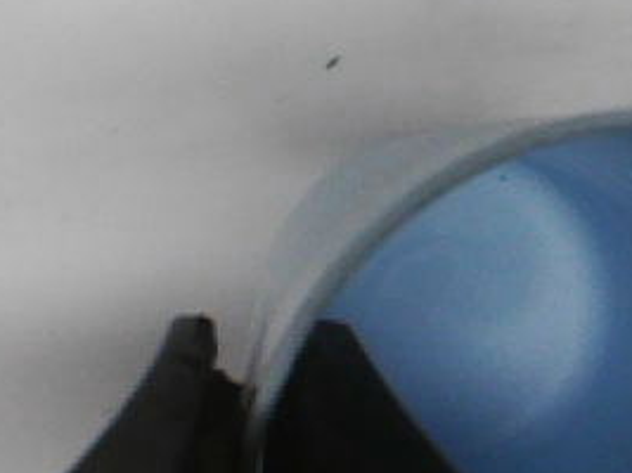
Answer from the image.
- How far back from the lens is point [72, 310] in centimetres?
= 22.8
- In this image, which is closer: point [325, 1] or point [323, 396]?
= point [323, 396]
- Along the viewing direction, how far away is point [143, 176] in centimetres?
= 22.6
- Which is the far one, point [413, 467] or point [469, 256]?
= point [469, 256]
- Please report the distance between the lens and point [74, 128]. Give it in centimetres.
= 22.5
